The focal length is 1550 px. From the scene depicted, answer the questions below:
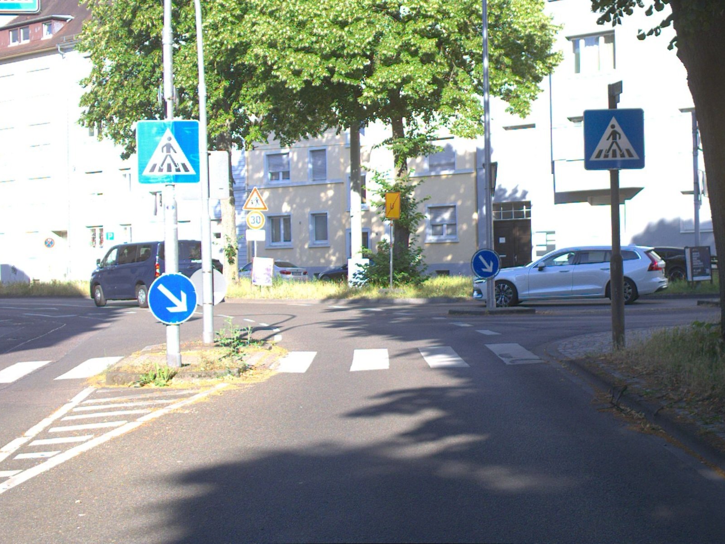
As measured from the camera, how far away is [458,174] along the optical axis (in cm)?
6647

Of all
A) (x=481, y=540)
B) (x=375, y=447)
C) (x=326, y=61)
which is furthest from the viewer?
(x=326, y=61)

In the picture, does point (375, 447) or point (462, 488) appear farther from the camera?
point (375, 447)

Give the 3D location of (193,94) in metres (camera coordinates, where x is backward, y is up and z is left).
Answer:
(-52.01, 5.90, 5.66)

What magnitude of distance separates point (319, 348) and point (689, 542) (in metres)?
15.7

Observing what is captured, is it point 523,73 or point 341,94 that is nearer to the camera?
point 523,73

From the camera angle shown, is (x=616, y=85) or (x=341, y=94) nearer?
(x=341, y=94)

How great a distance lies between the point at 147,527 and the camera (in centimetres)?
855

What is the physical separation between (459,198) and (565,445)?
5480cm

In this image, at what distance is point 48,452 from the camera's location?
11.6 metres

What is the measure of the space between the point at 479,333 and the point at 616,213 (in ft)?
118

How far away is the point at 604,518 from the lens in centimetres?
883

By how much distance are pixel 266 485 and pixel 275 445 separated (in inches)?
77.6

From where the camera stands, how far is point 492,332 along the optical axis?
86.4 ft

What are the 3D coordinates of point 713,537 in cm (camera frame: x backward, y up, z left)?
(-832, -142, -189)

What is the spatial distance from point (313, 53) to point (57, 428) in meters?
30.6

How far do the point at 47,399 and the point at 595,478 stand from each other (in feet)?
24.7

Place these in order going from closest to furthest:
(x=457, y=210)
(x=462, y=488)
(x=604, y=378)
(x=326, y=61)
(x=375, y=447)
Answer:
(x=462, y=488) → (x=375, y=447) → (x=604, y=378) → (x=326, y=61) → (x=457, y=210)

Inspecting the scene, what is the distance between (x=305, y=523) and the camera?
8593 mm

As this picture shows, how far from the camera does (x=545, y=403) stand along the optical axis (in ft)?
49.3

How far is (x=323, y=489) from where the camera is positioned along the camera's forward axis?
10012 millimetres

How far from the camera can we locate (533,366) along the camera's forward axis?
62.3 ft

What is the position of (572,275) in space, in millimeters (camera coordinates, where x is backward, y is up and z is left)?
(-37331, -85, -5073)
